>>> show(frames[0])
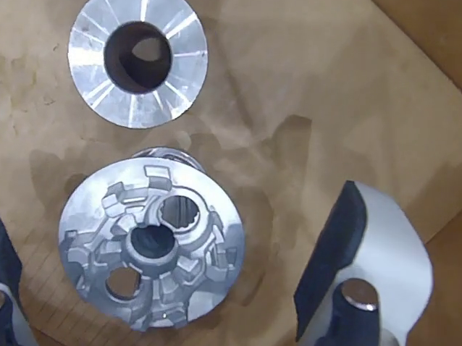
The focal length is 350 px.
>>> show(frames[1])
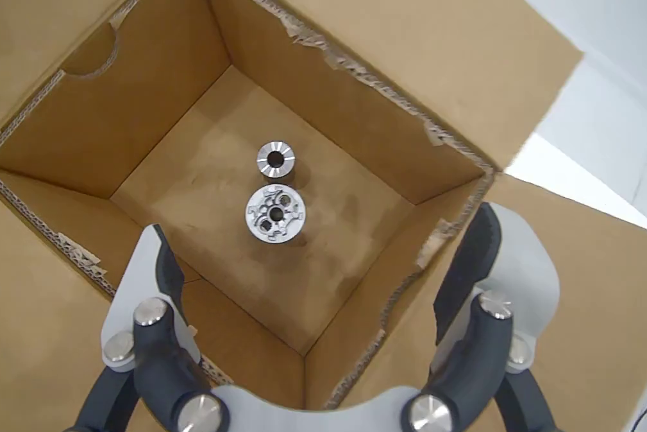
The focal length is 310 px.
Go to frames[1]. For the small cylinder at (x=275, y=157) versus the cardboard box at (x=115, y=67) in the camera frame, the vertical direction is down.
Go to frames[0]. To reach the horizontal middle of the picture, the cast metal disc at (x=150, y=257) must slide right.
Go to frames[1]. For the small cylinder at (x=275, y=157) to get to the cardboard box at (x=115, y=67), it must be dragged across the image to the left.
